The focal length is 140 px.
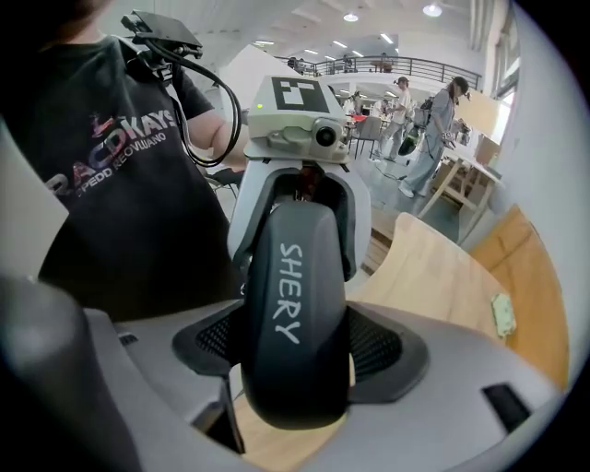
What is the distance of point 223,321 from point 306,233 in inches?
3.33

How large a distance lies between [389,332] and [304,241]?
7.7cm

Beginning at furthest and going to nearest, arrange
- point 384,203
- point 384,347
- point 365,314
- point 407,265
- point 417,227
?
1. point 384,203
2. point 417,227
3. point 407,265
4. point 365,314
5. point 384,347

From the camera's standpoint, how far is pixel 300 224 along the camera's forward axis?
107 mm

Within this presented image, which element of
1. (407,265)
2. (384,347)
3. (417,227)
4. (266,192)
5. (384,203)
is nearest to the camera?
(384,347)

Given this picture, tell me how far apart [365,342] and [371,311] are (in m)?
0.022

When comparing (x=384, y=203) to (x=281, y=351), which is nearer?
(x=281, y=351)

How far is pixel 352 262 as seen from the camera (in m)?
0.099

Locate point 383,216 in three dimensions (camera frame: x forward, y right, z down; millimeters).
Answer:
(1274, 909, -181)

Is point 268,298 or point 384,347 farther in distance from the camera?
point 268,298

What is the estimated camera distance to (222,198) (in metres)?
1.902

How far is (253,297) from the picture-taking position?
90 millimetres

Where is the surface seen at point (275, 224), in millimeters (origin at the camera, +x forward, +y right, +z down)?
(107, -15, -7)

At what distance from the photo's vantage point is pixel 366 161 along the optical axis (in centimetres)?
210.7

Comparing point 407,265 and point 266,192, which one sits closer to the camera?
point 266,192

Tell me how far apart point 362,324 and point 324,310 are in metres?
0.028

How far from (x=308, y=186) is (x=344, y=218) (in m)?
0.050

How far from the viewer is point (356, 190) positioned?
0.120m

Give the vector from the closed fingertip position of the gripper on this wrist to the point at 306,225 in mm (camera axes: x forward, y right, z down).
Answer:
(0, 16, -60)

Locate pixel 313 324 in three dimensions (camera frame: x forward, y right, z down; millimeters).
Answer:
(80, 12, 58)

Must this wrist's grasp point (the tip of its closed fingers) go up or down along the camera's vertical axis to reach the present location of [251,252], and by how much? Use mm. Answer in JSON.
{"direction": "up", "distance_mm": 40}

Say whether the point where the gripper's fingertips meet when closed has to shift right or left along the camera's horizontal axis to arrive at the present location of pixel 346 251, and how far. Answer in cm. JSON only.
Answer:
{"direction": "right", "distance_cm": 4.6}

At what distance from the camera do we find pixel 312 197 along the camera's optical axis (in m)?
0.141

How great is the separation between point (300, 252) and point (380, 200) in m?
1.698

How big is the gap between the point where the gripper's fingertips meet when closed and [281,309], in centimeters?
2.6

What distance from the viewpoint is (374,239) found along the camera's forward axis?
127.0 cm

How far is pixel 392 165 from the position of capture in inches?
78.74
